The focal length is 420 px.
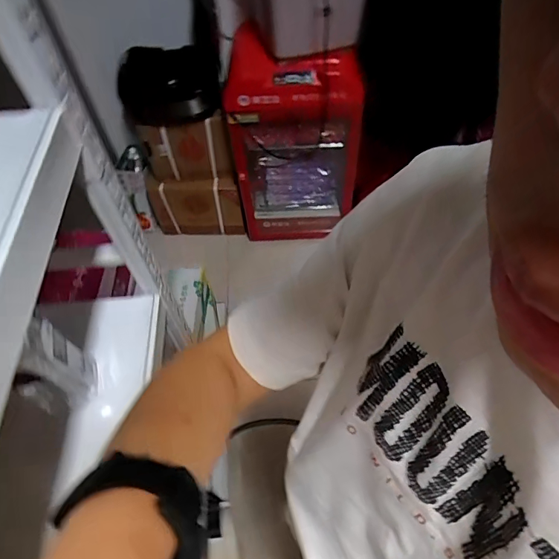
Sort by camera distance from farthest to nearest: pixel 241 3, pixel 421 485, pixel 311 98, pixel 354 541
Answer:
1. pixel 241 3
2. pixel 311 98
3. pixel 354 541
4. pixel 421 485

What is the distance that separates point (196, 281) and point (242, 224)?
76.6 cm

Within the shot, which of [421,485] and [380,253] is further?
[380,253]

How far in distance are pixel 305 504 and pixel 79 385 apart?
35.5 cm

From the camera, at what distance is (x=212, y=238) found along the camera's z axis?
79.28 inches

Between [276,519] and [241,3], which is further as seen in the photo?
[241,3]

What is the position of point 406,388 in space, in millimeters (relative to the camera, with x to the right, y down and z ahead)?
(80, 69, 265)

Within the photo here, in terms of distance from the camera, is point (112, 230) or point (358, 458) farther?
point (112, 230)

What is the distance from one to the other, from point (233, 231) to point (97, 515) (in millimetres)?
1872

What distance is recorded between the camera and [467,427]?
0.229 m

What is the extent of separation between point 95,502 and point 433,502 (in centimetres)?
19.3

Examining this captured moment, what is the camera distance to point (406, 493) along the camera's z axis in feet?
0.897

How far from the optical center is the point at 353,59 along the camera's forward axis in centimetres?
143.3

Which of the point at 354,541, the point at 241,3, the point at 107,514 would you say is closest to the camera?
the point at 107,514

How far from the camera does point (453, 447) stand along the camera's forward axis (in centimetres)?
23.6

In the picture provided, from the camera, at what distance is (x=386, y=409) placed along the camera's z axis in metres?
0.272

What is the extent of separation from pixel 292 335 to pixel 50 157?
0.365 m

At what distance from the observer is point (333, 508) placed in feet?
1.190

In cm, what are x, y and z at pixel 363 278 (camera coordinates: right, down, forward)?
(6.0, -0.1, 29.9)

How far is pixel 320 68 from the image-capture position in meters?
1.354

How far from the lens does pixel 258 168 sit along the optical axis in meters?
1.804

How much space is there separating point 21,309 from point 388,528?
0.639 metres

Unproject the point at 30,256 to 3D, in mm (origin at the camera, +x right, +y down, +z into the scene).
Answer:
(-370, -34, 624)
